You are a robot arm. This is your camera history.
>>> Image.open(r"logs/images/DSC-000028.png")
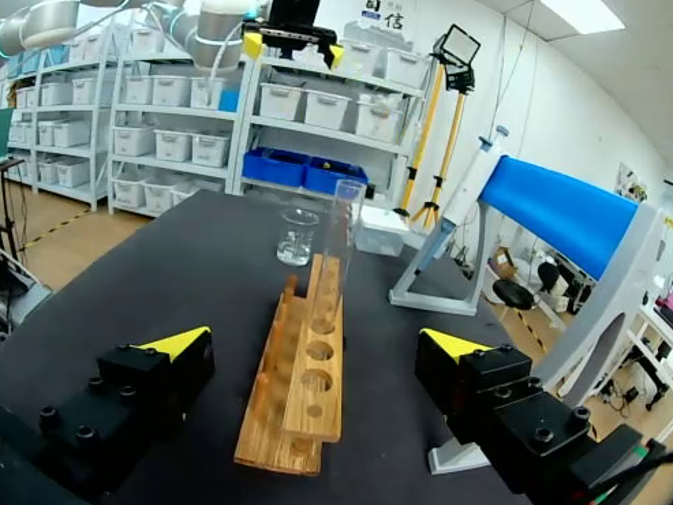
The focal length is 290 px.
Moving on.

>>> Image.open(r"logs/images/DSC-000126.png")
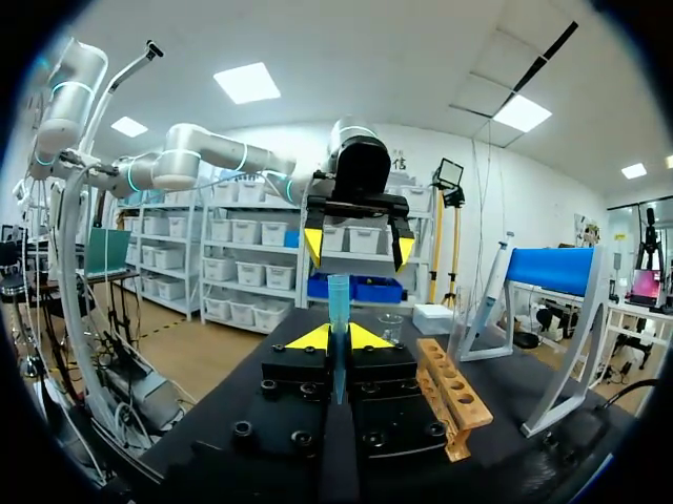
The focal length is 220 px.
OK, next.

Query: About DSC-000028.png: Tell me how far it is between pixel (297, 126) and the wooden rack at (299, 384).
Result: ~1.82 meters
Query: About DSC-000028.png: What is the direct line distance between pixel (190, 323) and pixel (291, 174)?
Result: ~1.63 meters
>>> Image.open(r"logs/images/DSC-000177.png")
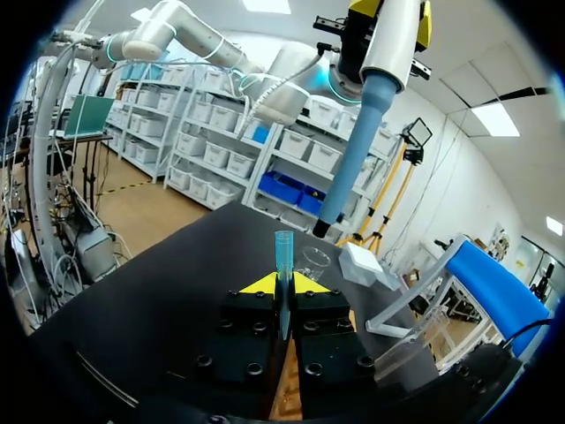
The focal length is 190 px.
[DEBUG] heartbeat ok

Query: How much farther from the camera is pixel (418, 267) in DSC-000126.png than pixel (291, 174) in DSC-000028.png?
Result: 0.53 meters
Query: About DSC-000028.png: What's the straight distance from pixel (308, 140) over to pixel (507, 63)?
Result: ~2.09 meters
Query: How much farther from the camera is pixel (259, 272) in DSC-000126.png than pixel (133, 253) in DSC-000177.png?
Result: 1.09 meters
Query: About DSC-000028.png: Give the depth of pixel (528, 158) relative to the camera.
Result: ~2.34 meters
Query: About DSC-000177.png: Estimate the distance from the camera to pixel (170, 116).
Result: ~1.82 meters
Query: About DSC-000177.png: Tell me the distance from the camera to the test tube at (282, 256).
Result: ~0.11 meters
